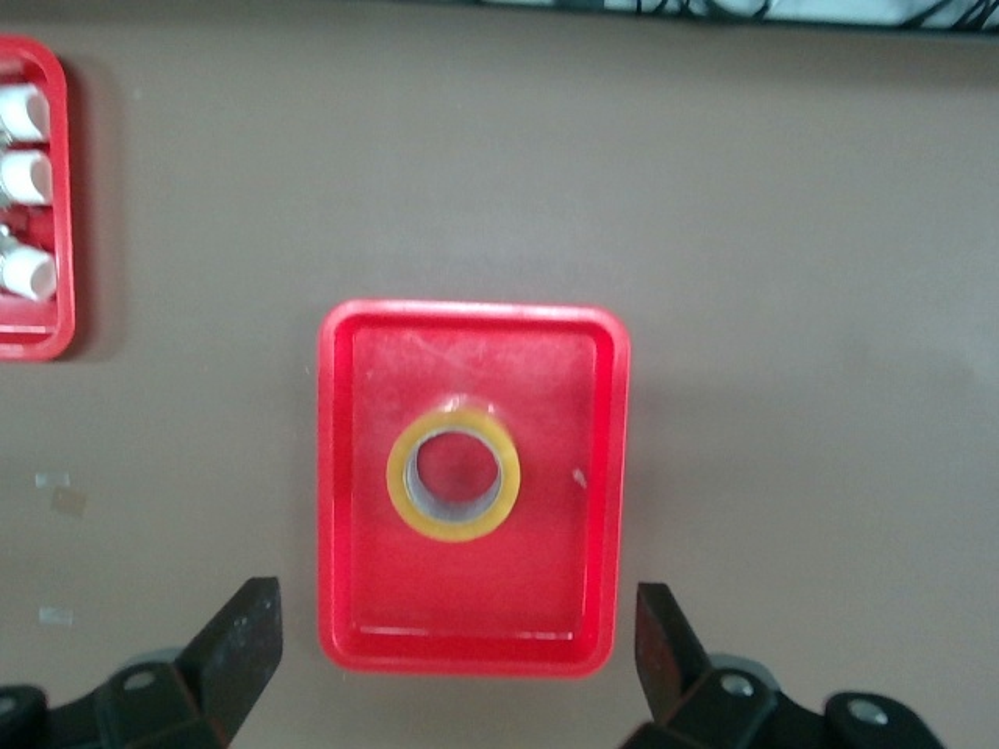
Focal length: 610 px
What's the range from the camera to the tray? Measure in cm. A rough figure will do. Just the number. 57
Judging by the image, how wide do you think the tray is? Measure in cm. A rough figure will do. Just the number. 26
